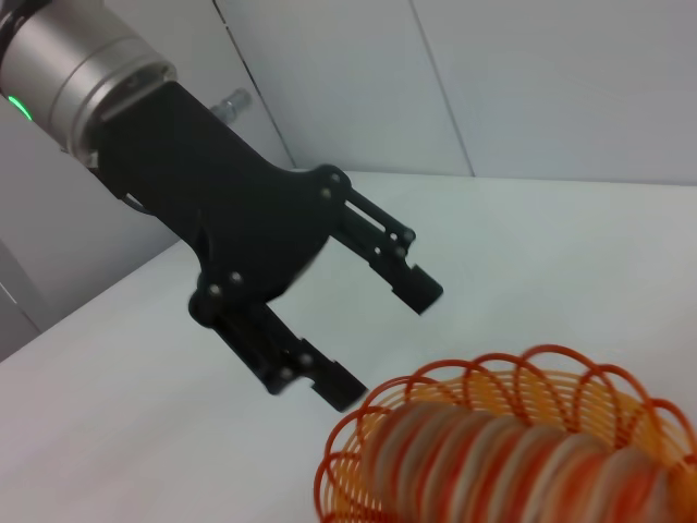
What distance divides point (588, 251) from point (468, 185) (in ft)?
0.66

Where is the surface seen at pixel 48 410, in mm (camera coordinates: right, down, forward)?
(-289, 139, 627)

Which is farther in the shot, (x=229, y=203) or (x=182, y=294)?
(x=182, y=294)

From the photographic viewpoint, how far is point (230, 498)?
407 mm

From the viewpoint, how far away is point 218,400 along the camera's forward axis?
20.03 inches

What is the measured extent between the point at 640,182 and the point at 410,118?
25.9cm

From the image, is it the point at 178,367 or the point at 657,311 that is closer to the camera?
the point at 657,311

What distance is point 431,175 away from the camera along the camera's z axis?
0.71m

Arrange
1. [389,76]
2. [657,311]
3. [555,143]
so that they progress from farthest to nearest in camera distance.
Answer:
[389,76]
[555,143]
[657,311]

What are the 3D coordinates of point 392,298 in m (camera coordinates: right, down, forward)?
(0.030, 0.028, 0.527)

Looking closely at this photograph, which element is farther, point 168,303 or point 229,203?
point 168,303

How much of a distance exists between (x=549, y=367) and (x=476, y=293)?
4.16 inches

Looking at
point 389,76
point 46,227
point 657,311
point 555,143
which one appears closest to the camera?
point 657,311

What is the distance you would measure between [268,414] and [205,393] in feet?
0.28

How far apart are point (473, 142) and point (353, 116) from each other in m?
0.20

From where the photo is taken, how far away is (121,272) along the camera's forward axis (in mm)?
909

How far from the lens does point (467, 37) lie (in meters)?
0.57

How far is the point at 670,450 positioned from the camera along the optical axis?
0.30 meters

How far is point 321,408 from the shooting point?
0.44 meters

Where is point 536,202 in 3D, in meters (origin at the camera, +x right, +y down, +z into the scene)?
(0.153, -0.052, 0.559)

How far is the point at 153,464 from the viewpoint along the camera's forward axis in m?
0.47

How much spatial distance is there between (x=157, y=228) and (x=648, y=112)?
2.173 ft

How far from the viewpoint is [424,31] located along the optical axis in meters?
0.60
